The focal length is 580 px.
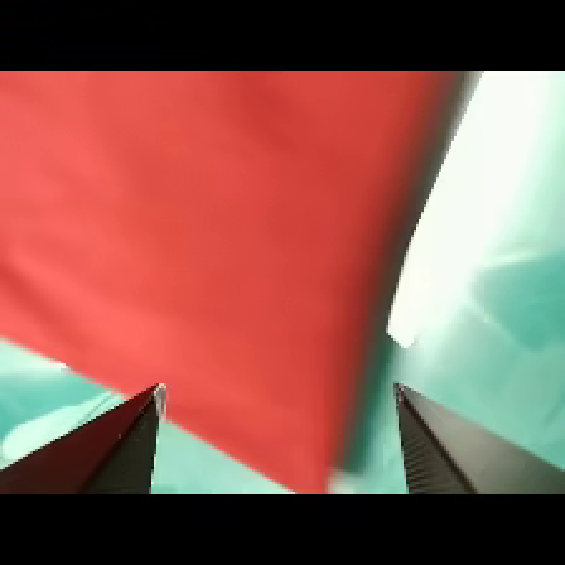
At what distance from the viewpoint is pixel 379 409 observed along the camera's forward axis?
0.250m

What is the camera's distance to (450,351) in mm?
223

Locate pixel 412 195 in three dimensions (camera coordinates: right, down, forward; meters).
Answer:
(0.062, -0.044, 0.215)

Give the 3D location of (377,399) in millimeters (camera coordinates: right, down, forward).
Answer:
(57, 37, 249)

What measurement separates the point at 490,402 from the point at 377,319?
0.174 feet

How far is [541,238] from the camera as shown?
0.196 meters

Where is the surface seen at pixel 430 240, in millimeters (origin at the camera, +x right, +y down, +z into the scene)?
(70, -28, 218)

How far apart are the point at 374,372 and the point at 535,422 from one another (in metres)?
0.063

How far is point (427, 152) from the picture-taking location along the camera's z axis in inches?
8.18

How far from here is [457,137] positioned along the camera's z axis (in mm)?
202

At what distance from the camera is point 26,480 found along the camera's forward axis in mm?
108

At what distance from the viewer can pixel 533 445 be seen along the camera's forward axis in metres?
0.212

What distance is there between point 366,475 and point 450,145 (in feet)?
0.482

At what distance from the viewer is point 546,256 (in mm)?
196

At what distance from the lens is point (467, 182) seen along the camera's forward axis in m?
0.204

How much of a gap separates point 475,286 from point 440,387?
43 mm

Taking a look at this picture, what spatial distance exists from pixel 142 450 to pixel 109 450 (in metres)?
0.023

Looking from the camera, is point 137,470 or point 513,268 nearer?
point 137,470

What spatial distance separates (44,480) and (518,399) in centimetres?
17.3

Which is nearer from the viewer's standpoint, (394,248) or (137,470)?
(137,470)
